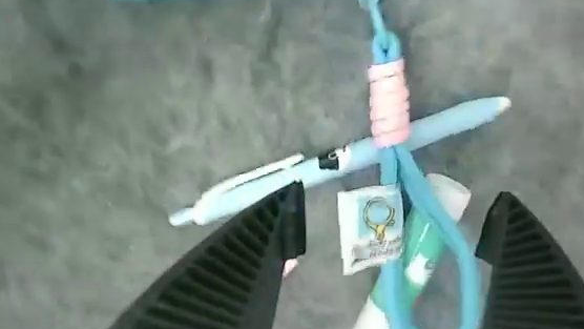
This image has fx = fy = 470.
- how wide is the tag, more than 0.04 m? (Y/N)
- N
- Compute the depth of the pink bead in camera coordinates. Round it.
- ~0.18 m
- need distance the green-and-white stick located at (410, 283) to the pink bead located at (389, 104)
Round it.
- ~0.08 m
